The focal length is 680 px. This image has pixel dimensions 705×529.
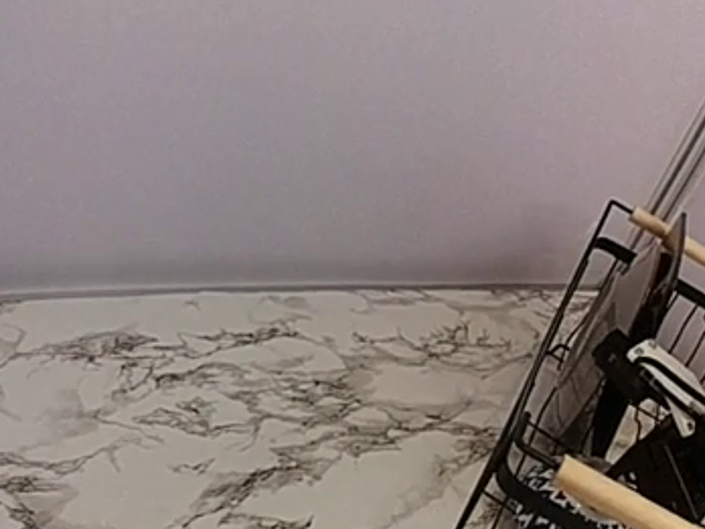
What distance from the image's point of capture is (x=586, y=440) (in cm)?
57.8

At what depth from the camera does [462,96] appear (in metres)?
0.694

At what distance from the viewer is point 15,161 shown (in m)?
0.542

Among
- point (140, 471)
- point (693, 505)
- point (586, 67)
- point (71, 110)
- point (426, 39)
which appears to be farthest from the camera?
point (586, 67)

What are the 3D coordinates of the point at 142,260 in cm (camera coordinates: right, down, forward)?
(-20.7, -0.7, 65.7)

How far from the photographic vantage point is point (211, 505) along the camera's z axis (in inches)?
18.79

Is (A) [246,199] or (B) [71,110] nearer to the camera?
(B) [71,110]

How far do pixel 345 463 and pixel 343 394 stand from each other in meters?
0.083

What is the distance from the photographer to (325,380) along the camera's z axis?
24.66 inches

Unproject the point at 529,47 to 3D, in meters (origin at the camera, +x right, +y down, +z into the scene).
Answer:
(0.183, -0.233, 0.686)

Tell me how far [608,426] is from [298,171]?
0.379 metres

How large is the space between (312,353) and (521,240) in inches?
13.84

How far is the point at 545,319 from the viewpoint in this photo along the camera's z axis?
2.758 feet

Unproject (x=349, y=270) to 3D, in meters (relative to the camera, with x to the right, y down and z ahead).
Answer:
(-0.003, 0.007, 0.777)

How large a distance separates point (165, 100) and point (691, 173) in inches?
27.84

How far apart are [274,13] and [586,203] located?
501 mm

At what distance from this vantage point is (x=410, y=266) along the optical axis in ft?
2.658

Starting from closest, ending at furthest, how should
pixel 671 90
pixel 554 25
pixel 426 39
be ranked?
pixel 426 39, pixel 554 25, pixel 671 90

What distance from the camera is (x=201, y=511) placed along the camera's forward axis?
469 mm

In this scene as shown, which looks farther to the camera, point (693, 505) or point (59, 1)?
point (59, 1)

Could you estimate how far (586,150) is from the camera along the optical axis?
2.662ft

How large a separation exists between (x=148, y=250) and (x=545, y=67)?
0.458m
